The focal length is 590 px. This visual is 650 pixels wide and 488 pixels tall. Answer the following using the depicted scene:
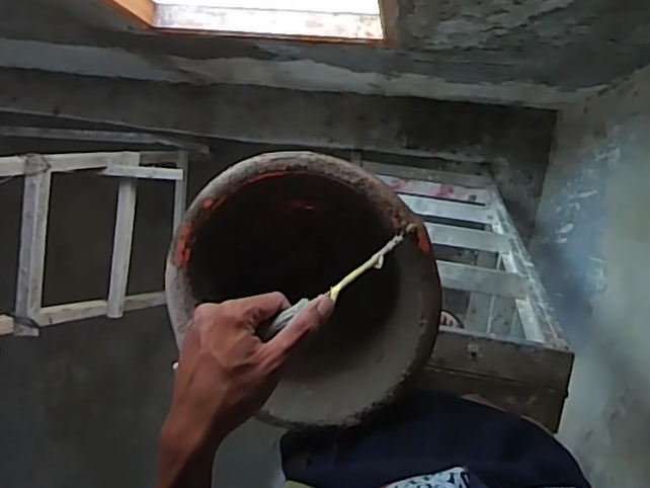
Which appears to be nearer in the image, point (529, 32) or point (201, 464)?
point (201, 464)

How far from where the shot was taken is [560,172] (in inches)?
90.22

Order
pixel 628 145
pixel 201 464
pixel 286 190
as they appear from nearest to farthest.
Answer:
pixel 201 464, pixel 286 190, pixel 628 145

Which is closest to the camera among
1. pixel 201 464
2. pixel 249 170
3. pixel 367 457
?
pixel 201 464

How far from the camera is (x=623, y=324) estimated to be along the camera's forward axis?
141.2 cm

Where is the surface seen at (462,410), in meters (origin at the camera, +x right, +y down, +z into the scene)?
(0.151, 0.184, 0.650)

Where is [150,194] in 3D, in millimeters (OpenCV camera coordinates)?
(-591, -166, 1996)

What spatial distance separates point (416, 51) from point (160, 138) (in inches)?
53.76

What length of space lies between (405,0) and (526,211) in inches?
57.41

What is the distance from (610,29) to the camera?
1368mm

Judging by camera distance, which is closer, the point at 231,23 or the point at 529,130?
the point at 231,23

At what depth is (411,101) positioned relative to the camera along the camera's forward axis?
2.489 meters

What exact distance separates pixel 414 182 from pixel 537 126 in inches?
28.89

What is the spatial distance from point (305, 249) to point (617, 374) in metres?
0.897

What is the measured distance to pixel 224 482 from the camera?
121.6 centimetres

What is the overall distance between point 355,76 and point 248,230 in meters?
1.533

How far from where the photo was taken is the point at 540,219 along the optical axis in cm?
246.6

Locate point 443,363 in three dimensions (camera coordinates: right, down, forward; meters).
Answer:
(0.170, 0.171, 0.840)

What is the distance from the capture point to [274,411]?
0.639 meters

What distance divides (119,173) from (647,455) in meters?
1.627

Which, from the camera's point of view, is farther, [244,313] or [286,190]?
[286,190]

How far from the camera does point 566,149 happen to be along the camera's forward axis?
2.295 m

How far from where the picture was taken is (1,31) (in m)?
1.900
